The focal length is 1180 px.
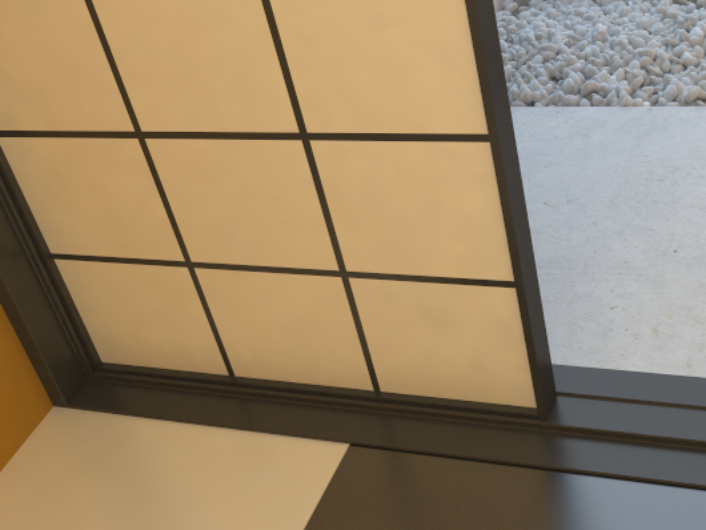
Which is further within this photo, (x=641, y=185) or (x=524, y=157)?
(x=524, y=157)

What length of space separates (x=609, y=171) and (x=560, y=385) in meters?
0.91

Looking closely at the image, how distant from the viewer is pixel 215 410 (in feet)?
7.11

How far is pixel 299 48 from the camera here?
169cm

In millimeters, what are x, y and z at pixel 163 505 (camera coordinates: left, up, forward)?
(325, -412, 2004)

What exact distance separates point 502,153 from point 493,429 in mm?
531

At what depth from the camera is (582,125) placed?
9.77 ft

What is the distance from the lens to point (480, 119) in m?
1.65

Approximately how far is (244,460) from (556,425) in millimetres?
547

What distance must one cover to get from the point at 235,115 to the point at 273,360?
514mm

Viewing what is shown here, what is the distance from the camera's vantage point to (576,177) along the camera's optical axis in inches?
110

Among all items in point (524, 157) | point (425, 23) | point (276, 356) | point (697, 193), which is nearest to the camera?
point (425, 23)

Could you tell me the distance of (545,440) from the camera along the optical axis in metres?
1.91

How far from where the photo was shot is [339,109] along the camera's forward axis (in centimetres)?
173

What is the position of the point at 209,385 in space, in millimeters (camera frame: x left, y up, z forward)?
(269, -227, 2208)

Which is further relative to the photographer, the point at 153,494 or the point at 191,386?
the point at 191,386

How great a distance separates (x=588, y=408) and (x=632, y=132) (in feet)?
3.78

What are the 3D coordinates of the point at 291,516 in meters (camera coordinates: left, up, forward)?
(0.10, -0.41, 1.91)

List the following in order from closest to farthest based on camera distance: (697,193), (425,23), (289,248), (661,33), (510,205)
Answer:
(425,23)
(510,205)
(289,248)
(697,193)
(661,33)

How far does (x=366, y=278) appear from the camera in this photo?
6.29 ft

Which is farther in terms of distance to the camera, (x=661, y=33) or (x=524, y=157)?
(x=661, y=33)

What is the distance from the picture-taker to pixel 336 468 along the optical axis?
6.50ft

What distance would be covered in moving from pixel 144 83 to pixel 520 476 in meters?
0.86
